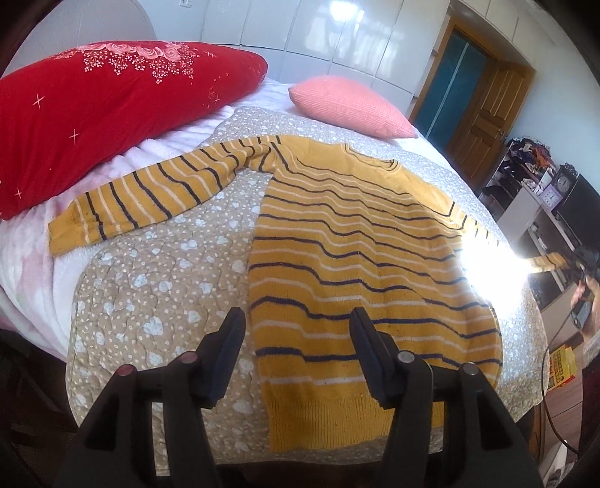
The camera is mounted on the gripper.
is the pink cushion located at <348, 105> further away than 10 inches from cam
Write 1 for yes and 0 for no. -> 1
Is the beige dotted quilt located at <161, 285> more distant from the camera than 13 inches? Write 1 for yes and 0 for no. -> 0
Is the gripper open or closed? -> The gripper is open.
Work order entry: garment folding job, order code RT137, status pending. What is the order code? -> The order code is RT137.
I'd like the distance from the camera to the mustard-yellow sweater located at <356, 255>. -> I'd estimate 10.7 inches.
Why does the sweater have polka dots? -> It has stripes, not polka dots.
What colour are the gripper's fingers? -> Black.
